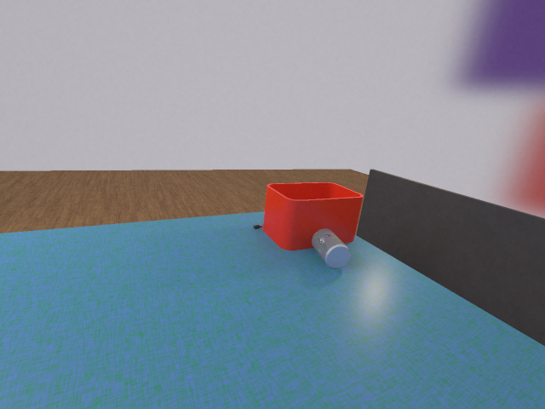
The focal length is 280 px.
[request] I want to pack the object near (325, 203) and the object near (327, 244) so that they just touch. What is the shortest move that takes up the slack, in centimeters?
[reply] 1.2
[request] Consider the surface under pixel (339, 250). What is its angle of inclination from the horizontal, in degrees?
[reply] 88
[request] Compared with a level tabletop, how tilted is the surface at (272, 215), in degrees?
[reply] 90
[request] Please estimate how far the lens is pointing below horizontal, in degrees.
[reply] 18
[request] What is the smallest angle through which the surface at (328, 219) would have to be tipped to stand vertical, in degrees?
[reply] 0
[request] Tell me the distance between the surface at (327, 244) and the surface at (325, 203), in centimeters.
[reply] 13.5
